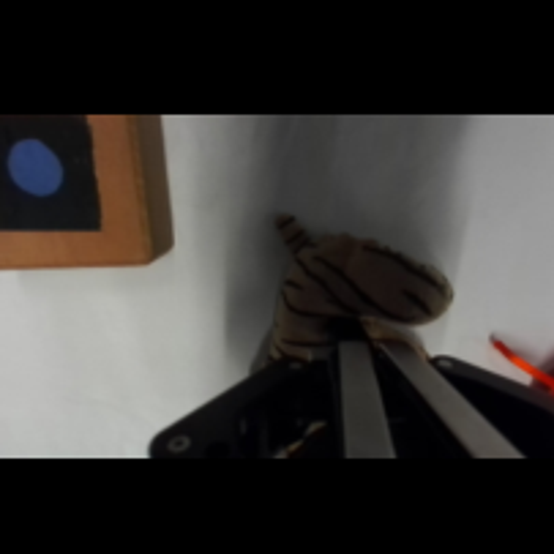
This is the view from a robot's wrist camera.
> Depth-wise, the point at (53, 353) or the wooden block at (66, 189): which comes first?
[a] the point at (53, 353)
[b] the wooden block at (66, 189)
b
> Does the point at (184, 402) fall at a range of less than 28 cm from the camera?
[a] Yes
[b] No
a
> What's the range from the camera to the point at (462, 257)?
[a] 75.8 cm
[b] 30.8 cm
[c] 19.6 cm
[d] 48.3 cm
c
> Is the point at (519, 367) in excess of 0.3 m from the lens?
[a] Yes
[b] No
b
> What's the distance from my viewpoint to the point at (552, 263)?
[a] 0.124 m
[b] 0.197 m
b
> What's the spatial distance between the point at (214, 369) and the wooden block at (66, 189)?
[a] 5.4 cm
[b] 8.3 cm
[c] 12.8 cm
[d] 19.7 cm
c
